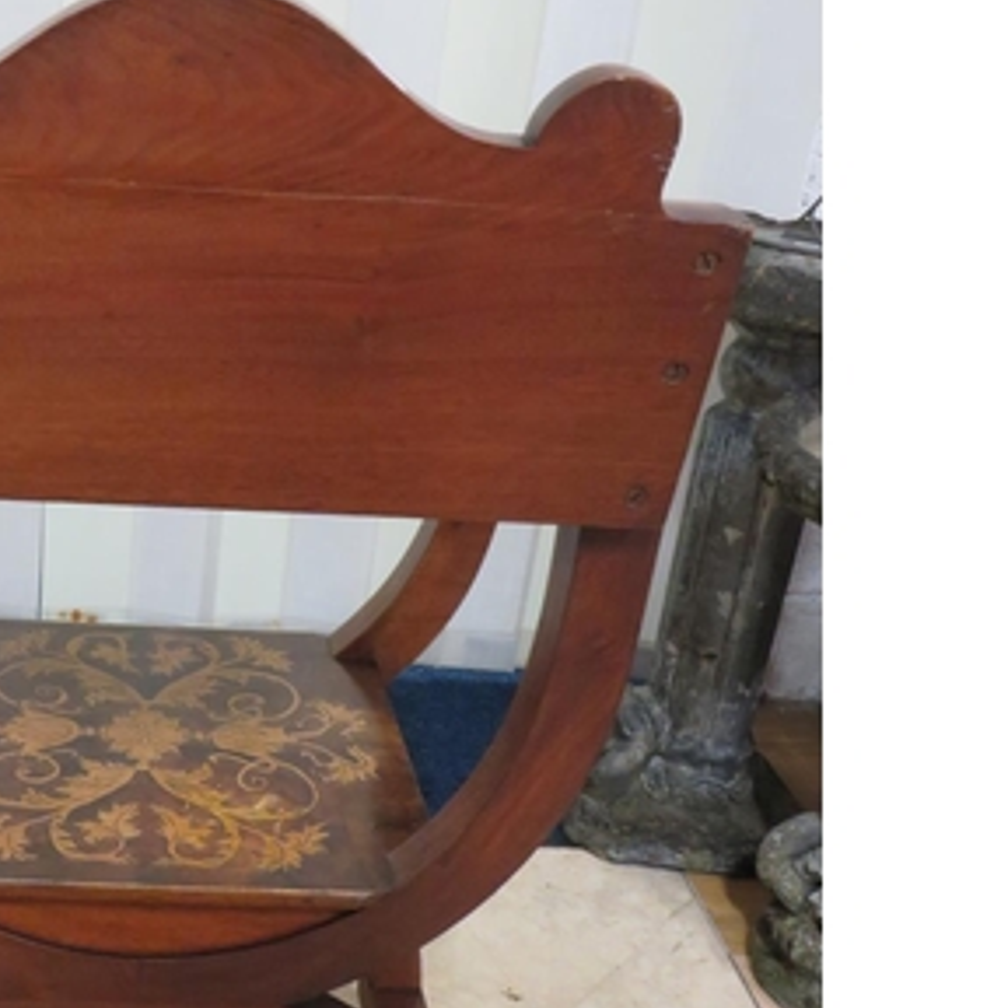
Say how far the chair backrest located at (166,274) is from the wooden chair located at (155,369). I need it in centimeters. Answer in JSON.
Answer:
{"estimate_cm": 6}
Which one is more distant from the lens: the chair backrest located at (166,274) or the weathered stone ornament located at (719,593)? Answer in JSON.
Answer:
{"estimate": "weathered stone ornament"}
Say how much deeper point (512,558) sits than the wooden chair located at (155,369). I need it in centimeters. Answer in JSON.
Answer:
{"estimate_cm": 115}
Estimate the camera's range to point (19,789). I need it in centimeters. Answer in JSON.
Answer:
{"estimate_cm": 161}
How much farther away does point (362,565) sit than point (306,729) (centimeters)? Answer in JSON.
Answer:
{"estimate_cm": 77}
